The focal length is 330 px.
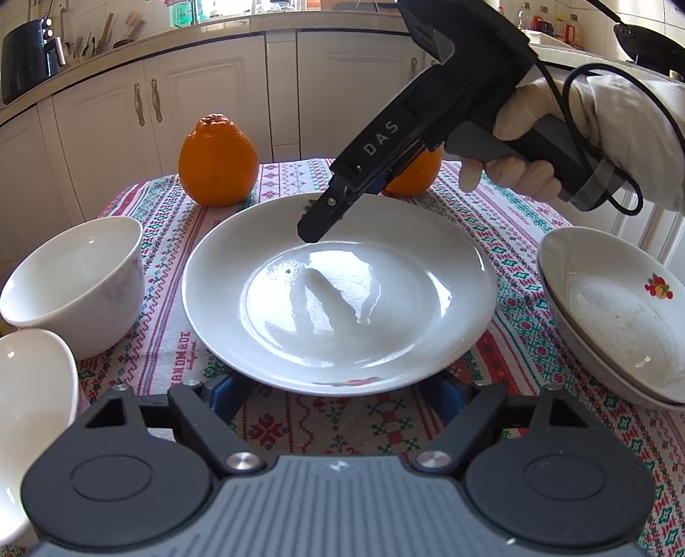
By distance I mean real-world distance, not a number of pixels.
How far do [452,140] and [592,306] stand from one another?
167mm

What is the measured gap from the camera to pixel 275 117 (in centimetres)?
87.0

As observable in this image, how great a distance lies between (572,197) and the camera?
0.17m

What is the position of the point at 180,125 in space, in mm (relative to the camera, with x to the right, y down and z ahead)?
(-487, -468, 818)

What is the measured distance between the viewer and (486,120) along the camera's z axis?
0.17 metres

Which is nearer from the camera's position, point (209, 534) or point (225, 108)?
point (209, 534)

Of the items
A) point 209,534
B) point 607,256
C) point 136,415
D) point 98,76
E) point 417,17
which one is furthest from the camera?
point 98,76

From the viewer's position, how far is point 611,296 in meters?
0.20

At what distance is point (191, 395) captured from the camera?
3.36 inches

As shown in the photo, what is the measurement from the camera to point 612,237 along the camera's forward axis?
217 mm

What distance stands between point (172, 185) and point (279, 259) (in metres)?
0.25

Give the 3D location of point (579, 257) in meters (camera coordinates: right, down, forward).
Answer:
(0.198, -0.019, 0.219)

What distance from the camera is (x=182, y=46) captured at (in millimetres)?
664

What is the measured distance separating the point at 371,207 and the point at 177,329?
16.0 centimetres

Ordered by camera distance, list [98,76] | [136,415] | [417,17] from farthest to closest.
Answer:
[98,76], [417,17], [136,415]

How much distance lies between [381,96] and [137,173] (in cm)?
81.1

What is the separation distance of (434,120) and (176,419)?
170mm

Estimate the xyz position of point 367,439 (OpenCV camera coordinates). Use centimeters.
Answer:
(1.1, 7.2, 13.3)

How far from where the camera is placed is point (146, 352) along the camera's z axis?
16.5cm

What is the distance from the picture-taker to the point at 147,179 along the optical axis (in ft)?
2.93

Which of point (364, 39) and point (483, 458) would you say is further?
point (364, 39)

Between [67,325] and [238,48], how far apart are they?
0.91m
